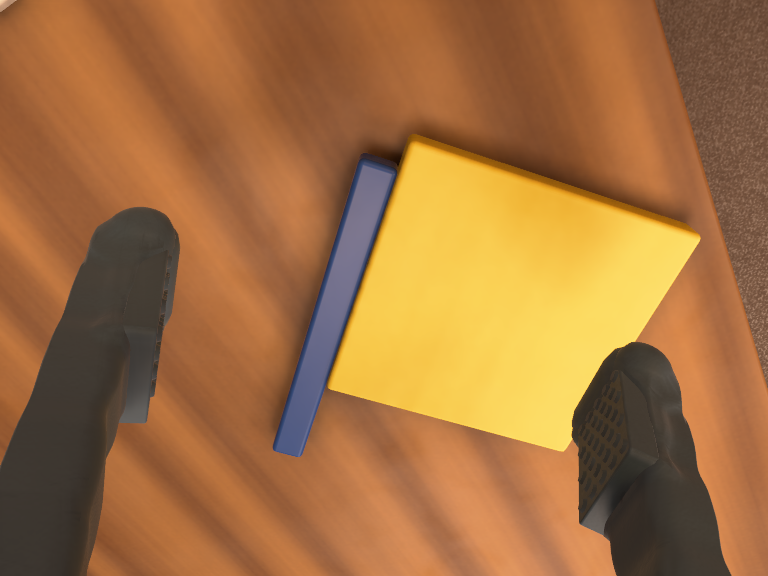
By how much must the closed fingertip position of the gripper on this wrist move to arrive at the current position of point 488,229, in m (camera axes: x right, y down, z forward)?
(0.032, -0.028, 0.046)

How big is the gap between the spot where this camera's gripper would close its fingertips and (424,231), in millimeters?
56

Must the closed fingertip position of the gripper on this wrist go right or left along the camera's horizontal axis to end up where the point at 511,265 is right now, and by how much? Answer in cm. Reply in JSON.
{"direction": "right", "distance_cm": 4.1}

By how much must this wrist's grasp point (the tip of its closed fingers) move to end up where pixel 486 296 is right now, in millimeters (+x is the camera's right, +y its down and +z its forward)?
(33, -6, 58)

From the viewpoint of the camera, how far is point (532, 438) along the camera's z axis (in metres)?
0.22

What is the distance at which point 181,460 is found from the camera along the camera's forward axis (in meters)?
0.25

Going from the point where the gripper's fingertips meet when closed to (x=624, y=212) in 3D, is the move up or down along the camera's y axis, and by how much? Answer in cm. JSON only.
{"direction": "up", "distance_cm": 3.3}

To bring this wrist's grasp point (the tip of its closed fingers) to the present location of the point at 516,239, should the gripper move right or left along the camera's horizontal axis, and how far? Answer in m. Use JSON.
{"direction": "right", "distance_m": 0.041}

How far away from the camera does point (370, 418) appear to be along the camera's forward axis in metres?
0.24

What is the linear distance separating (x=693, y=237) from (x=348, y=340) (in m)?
0.12

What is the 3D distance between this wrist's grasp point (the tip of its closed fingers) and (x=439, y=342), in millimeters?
70

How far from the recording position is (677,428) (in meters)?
0.11

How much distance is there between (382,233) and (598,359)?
92 mm

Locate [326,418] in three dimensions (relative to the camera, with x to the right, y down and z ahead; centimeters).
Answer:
(-2.4, 5.5, 23.7)

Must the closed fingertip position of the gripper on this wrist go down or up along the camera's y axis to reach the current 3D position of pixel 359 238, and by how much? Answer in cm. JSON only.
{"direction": "up", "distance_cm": 2.6}

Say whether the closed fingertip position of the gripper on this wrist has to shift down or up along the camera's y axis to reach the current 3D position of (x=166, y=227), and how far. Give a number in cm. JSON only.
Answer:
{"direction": "up", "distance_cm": 2.2}

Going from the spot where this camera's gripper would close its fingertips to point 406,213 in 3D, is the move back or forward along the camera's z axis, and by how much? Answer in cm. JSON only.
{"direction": "forward", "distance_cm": 4.4}

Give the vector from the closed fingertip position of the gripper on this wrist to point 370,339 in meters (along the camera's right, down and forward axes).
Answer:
(-0.007, 0.009, 0.068)

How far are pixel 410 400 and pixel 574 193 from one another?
9.6 centimetres

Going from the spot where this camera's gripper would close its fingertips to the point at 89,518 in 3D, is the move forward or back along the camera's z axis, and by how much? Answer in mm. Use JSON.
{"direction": "back", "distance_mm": 68}
